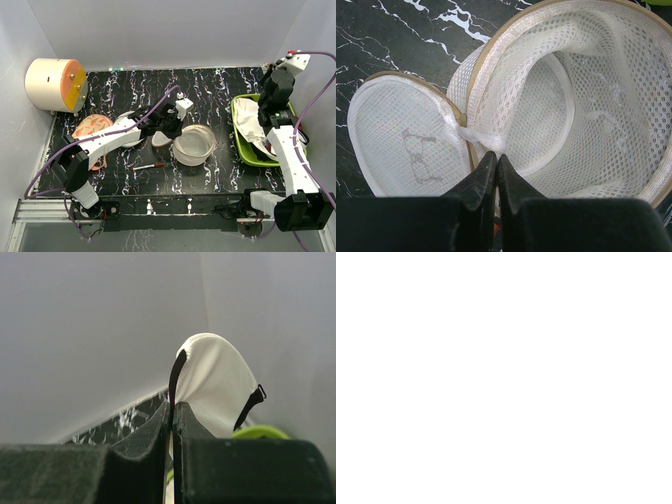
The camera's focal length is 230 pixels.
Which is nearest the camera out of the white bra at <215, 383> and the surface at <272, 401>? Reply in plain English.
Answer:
It looks like the white bra at <215, 383> is nearer.
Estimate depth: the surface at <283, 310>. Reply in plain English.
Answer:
The camera is 32.3 cm from the surface at <283, 310>.
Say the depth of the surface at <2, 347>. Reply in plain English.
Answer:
46.6 cm or so.
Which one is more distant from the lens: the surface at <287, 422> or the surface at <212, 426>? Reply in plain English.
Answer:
Looks like the surface at <287, 422>.
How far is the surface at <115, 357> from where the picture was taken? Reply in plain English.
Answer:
Roughly 57.6 cm from the viewpoint.
